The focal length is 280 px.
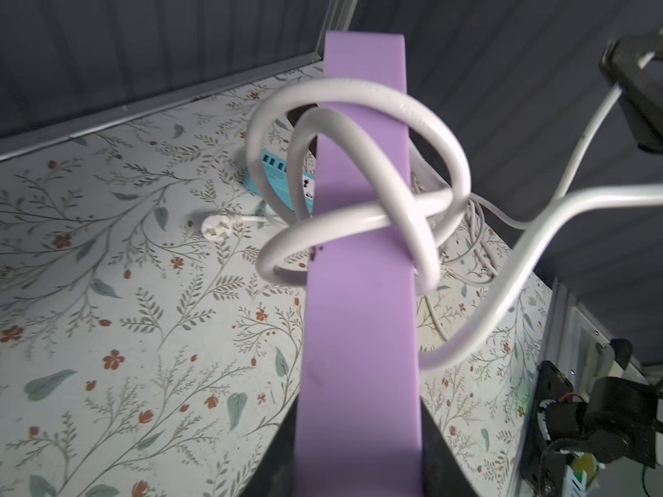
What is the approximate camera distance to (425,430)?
0.233ft

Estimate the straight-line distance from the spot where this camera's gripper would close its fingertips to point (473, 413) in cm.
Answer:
40.2

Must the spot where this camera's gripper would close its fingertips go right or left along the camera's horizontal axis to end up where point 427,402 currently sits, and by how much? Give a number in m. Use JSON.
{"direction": "right", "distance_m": 0.126}

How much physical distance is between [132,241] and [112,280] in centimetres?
4.5

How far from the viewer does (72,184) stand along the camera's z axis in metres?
0.344

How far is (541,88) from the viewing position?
1.457 ft

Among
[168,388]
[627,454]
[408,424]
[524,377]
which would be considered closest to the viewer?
[408,424]

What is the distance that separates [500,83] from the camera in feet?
1.571

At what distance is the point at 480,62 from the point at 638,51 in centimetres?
37.0

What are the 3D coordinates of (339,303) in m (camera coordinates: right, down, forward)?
(0.003, 0.014, 0.077)

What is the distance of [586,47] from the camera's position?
1.267 ft

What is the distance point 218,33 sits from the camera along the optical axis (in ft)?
1.486

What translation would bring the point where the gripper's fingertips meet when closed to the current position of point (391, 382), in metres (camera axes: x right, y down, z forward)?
(0.007, -0.018, -0.024)

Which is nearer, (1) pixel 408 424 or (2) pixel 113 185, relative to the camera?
(1) pixel 408 424

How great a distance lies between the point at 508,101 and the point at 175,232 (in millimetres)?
581

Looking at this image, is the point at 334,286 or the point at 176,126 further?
the point at 176,126

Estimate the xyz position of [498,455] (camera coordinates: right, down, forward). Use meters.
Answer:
(0.242, 0.279, 0.381)

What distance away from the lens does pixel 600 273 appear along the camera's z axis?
53.3cm

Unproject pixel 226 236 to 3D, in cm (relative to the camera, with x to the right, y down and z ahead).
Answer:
(-13.5, -1.4, 38.0)

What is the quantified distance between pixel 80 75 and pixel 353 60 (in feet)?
1.400

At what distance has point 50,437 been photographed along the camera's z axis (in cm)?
25.6

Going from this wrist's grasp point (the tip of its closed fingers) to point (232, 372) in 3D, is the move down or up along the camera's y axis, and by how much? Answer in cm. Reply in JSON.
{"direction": "down", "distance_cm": 7.8}

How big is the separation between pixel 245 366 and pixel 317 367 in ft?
0.933

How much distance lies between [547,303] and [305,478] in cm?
67.5

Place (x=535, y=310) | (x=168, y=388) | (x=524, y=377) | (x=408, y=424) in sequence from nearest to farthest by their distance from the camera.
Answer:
(x=408, y=424), (x=168, y=388), (x=524, y=377), (x=535, y=310)

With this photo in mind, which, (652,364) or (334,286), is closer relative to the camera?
(334,286)

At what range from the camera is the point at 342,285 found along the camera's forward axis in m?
0.078
